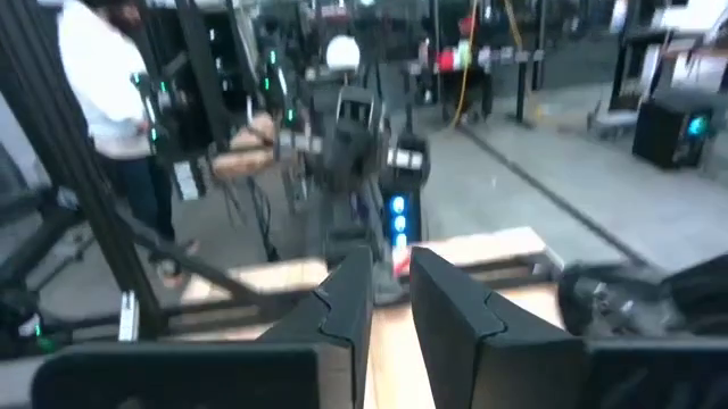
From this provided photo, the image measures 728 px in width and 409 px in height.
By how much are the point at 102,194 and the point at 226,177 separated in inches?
41.84

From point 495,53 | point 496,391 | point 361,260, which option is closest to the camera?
point 496,391

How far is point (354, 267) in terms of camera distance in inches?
3.48

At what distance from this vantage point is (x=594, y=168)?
9.691ft

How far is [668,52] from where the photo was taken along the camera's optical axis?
3.072 m

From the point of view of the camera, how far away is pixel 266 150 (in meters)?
1.670

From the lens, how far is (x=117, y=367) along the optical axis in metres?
0.035

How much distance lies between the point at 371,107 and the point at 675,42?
386.0 centimetres

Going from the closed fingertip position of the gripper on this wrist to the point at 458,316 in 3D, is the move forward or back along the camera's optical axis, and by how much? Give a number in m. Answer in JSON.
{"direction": "back", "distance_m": 0.043}

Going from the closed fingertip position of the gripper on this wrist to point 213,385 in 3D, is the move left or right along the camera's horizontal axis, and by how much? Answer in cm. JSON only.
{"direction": "left", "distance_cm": 2.5}

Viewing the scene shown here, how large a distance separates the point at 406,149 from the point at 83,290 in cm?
278.0

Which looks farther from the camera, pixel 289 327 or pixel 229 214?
pixel 229 214

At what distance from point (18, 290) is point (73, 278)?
2403 millimetres

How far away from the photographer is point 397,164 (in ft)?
1.490

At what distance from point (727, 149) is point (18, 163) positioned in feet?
16.447

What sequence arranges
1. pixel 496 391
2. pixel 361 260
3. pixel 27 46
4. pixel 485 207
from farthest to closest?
pixel 485 207, pixel 27 46, pixel 361 260, pixel 496 391

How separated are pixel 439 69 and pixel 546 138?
1.310 metres

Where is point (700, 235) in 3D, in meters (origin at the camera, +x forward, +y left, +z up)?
(2.007, -1.853, -0.182)

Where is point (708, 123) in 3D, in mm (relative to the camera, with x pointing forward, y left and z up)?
(2595, -2450, 560)

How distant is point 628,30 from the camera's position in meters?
3.415

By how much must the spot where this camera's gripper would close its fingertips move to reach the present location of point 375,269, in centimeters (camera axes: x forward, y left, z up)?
(58.8, -1.6, -10.8)

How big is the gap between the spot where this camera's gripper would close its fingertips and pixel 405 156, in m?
0.356

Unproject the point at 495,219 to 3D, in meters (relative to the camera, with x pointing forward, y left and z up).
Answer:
(2.408, -0.870, -0.112)

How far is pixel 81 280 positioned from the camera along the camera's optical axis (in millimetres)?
2521

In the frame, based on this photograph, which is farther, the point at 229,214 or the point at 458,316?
the point at 229,214

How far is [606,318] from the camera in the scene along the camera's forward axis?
311 mm

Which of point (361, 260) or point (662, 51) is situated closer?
point (361, 260)
